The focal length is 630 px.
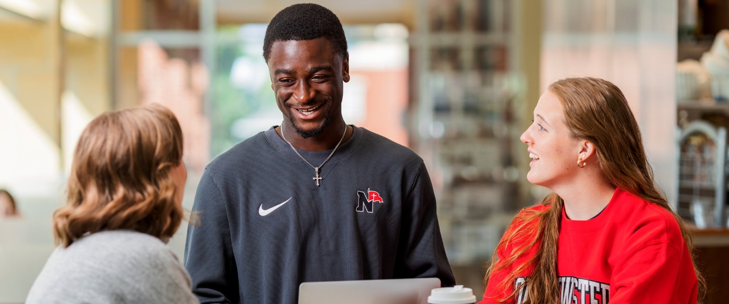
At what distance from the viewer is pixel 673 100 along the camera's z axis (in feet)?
15.5

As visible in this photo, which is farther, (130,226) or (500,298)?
(500,298)

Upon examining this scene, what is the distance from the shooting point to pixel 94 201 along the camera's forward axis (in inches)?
46.8

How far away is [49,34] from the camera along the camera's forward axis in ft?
21.4

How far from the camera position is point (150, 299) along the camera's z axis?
113 cm

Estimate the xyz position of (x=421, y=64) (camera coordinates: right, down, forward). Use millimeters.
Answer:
(629, -965, 6988)

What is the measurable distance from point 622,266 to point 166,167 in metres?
1.05

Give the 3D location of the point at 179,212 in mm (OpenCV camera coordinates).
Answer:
(-372, 123, 1270)

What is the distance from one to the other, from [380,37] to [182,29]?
217 cm

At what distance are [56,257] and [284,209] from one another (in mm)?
615

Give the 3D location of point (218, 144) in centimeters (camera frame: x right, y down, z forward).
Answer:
(-161, -8, 695)

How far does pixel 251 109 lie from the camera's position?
6.89 meters

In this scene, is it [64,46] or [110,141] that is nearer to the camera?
[110,141]

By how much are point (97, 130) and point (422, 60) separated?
5975 mm

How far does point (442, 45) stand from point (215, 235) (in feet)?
18.5

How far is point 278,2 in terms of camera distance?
6934 millimetres

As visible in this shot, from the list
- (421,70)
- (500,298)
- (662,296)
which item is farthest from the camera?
(421,70)

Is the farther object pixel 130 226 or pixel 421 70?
pixel 421 70

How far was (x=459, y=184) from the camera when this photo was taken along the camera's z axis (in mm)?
6824

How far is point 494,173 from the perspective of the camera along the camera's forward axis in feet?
22.5

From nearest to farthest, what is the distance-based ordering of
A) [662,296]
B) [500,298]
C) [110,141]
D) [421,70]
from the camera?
[110,141]
[662,296]
[500,298]
[421,70]

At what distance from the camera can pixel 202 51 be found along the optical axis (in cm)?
692

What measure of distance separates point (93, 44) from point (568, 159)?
6.38 meters
